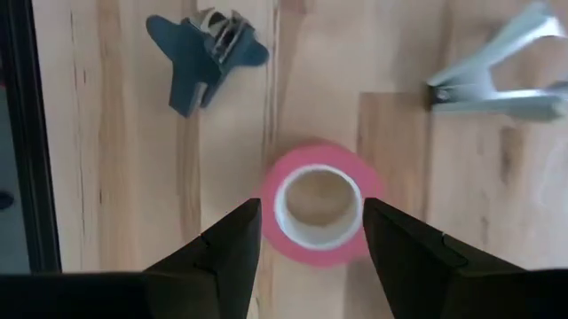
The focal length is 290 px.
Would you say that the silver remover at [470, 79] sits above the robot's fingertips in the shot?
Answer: yes
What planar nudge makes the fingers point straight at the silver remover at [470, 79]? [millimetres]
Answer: 77 millimeters right; 44 millimeters up
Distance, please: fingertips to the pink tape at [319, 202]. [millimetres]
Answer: about 56 millimeters
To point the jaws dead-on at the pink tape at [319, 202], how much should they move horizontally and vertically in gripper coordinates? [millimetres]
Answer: 7 millimeters right; 26 millimeters down
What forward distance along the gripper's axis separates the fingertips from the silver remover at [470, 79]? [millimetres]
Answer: about 46 millimeters
